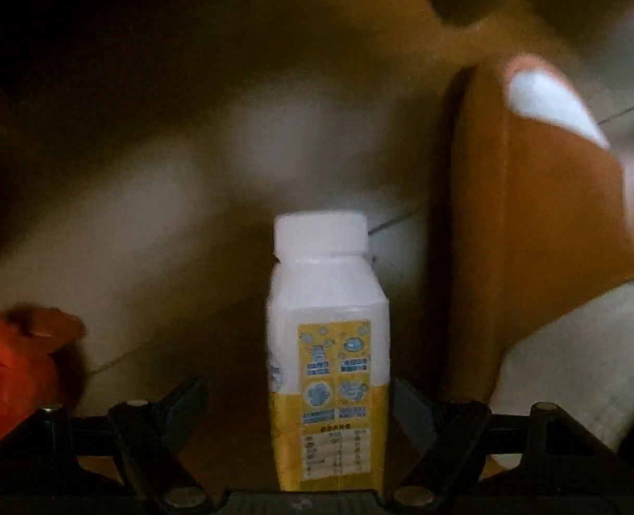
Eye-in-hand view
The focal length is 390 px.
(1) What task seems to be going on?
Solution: Picking up a bottle.
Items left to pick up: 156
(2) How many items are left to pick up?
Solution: There are 156 items left to pick up.
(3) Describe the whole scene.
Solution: A white and yellow bottle with a white cap stands between the dark jaws of a gripper on a dim, tiled-looking floor. To the right is a brown shoe or slipper with something white in it, and a red object sits at the left edge.
(4) Which is closer to the camera if you compare the spot at pixel (41, 189) and the spot at pixel (23, 398)?
Solution: The spot at pixel (23, 398).
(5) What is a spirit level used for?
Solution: It is used to check whether a surface is level or upright.
(6) Given the spot at pixel (300, 412) and the spot at pixel (246, 185), return the one farther from the camera.
Solution: The spot at pixel (246, 185).
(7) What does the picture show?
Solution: A gripper's dark jaws are around a white and yellow bottle, with a brown shoe or slipper on the right and a red object on the left.
(8) Between the spot at pixel (25, 339) and the spot at pixel (23, 398), what's the distance?
Solution: 28 mm.
